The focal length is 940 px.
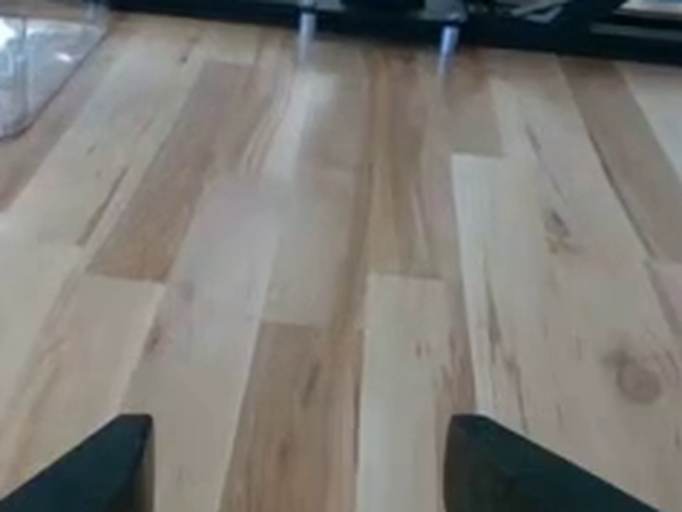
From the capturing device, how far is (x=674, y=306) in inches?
17.40

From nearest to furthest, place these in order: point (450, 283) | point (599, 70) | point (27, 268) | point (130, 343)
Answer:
1. point (130, 343)
2. point (27, 268)
3. point (450, 283)
4. point (599, 70)

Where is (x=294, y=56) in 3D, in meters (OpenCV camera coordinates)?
(-0.036, -0.144, 0.682)

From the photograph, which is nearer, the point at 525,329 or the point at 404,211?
the point at 525,329

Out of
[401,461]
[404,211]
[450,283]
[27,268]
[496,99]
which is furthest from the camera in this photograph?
[496,99]

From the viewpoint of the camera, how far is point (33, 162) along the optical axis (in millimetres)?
495

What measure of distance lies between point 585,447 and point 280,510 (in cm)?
11.9

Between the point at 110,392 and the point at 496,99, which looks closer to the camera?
the point at 110,392

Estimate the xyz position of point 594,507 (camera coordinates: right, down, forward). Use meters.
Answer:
(0.022, 0.022, 0.084)

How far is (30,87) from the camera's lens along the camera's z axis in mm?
548

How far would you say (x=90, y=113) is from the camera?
559 mm

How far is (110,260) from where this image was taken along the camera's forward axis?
421mm

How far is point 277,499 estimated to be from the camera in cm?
30.6

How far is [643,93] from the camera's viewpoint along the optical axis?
2.251 feet

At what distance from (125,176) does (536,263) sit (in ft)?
0.709

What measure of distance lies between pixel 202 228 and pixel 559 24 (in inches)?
15.62

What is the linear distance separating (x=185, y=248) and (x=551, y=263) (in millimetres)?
176

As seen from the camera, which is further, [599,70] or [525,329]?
[599,70]

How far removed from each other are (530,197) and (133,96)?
253 millimetres

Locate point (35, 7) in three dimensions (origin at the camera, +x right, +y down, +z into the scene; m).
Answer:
(-0.184, -0.149, 0.547)

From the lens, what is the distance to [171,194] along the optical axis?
483 mm

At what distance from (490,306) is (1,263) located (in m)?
0.220

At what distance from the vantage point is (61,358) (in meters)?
0.356
